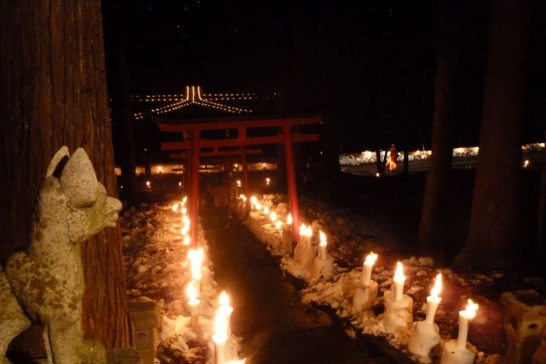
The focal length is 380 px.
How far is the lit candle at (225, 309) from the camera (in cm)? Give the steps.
Edge pixels: (222, 291), (228, 322)
True size ≈ 33.1 cm
Size in pixels = sqrt((228 - 222)^2 + (322 - 291)^2) = 32 px
Depth = focal length * true size / size in pixels = 380 * 33.1 / 32 = 393.1 cm
